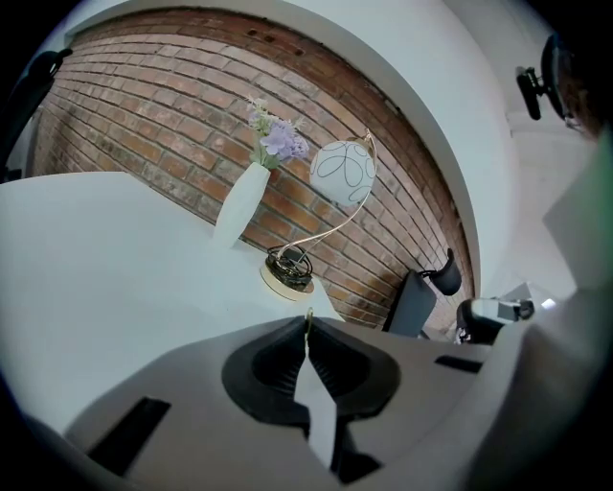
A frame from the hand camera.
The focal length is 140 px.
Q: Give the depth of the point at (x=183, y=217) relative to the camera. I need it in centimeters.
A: 32.3 centimeters
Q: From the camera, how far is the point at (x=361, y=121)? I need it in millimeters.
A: 374 millimeters
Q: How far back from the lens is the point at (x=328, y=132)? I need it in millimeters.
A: 374 millimeters
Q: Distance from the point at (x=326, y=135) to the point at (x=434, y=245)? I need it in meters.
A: 0.779 meters
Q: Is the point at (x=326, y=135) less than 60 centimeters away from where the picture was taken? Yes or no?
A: Yes
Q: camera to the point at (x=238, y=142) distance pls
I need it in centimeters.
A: 33.4 centimeters
